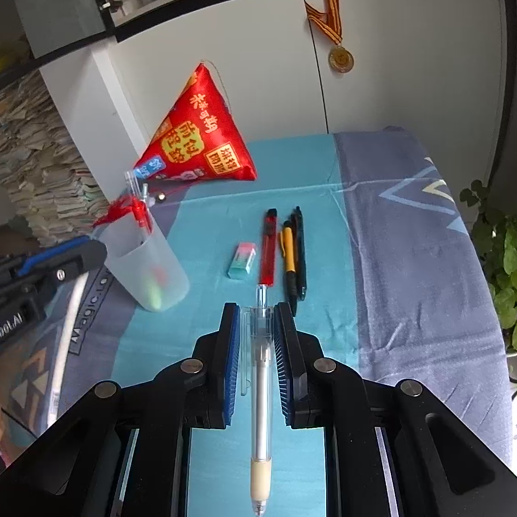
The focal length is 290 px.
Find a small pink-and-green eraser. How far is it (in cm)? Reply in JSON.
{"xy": [242, 261], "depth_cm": 31.8}
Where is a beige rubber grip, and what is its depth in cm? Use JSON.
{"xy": [260, 479], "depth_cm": 9.3}
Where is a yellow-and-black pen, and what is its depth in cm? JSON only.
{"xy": [289, 259], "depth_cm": 30.9}
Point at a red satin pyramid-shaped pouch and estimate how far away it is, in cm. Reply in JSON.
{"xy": [198, 139], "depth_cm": 40.6}
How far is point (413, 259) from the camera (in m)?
0.274
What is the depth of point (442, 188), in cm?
33.3
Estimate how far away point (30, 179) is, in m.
1.063
